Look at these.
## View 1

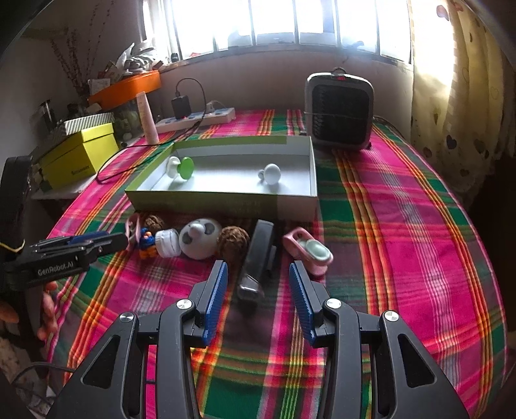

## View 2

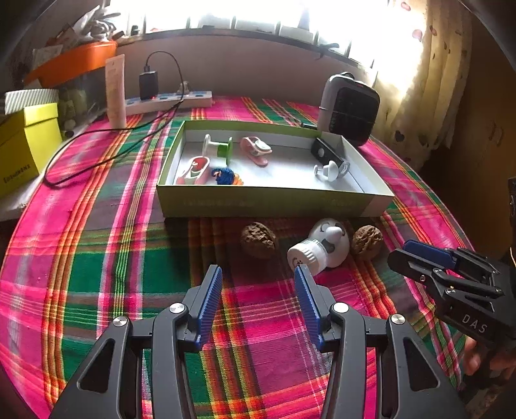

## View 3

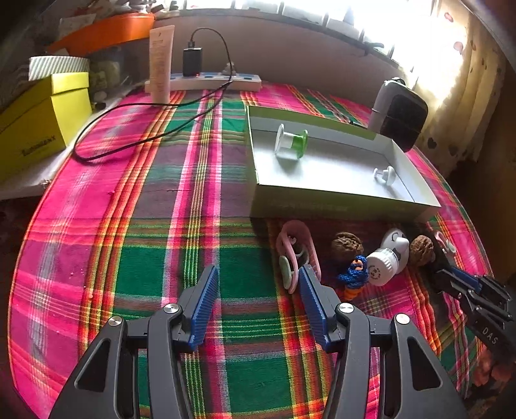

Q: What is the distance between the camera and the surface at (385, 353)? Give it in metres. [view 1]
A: about 0.048 meters
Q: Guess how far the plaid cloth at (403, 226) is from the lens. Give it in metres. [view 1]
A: about 0.182 meters
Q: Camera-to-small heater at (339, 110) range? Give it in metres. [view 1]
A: about 0.263 meters
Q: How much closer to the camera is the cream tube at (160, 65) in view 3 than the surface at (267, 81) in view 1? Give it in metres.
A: 0.326 meters
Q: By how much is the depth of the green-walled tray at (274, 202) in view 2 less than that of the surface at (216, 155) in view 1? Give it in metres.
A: 0.160 meters
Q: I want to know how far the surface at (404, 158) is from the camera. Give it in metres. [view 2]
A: about 0.685 meters
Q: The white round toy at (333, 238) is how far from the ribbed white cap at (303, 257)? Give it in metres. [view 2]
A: about 0.037 meters
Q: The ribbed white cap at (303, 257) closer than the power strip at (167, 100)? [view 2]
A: yes
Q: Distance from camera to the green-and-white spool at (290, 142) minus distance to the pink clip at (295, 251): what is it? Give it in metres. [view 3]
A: about 0.057 meters
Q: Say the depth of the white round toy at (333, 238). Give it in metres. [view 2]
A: about 0.150 meters
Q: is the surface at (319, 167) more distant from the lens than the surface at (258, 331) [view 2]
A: yes
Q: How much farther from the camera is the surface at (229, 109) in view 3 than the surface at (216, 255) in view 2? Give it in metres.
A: 0.134 meters
